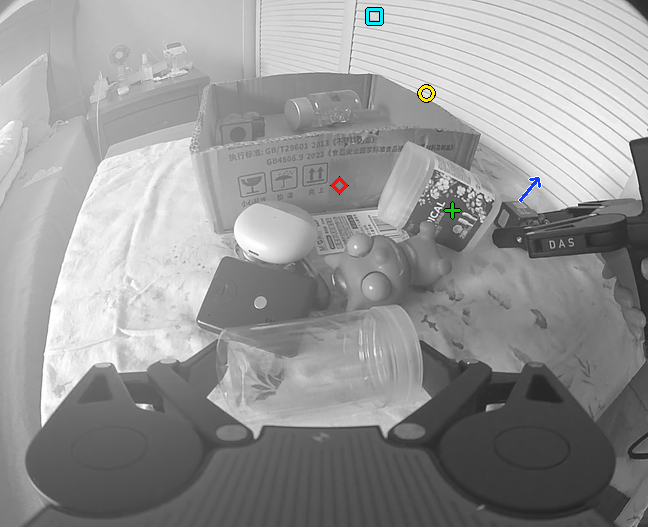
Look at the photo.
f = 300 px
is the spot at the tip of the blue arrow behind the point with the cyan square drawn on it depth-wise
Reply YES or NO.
NO
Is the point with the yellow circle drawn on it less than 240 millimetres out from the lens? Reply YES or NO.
NO
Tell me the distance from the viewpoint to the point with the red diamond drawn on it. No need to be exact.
approximately 238 millimetres
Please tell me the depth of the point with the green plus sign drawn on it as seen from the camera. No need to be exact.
approximately 206 millimetres
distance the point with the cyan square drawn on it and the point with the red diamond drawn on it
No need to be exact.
approximately 668 millimetres
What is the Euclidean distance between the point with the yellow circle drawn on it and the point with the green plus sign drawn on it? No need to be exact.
approximately 526 millimetres
